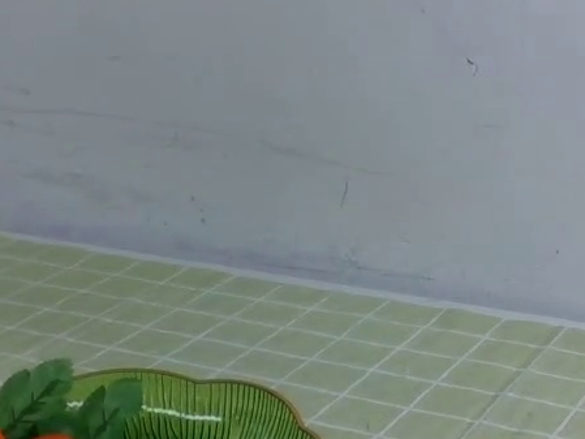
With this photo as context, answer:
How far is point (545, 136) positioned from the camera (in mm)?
820

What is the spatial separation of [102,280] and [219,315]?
13.5cm

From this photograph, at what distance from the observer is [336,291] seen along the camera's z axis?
926 millimetres

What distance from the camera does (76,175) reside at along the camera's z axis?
3.518 feet

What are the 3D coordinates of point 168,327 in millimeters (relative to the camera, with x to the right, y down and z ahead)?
(-91, 80, 881)

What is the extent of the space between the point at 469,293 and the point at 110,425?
1.082 ft

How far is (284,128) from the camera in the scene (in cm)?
93.7

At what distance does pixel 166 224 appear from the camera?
1035 mm

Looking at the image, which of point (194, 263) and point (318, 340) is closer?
point (318, 340)

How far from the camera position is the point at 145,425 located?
0.681 meters

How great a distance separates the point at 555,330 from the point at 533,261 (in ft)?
0.190

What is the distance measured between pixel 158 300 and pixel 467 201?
0.835 ft

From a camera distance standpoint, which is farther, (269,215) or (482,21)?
(269,215)

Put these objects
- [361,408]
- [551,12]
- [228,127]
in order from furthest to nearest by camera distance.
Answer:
[228,127] → [551,12] → [361,408]

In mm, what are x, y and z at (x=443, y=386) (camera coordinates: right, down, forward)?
(97, 108, 754)

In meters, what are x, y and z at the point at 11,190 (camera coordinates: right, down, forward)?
(-0.257, -0.025, 1.124)

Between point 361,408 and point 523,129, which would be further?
point 523,129

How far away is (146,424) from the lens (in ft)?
2.232

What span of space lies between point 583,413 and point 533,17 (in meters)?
0.272

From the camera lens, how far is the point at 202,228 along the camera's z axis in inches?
39.95

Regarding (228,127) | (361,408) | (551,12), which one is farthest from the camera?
(228,127)

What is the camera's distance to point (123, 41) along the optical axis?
0.996 meters

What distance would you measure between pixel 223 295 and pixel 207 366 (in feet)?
0.441
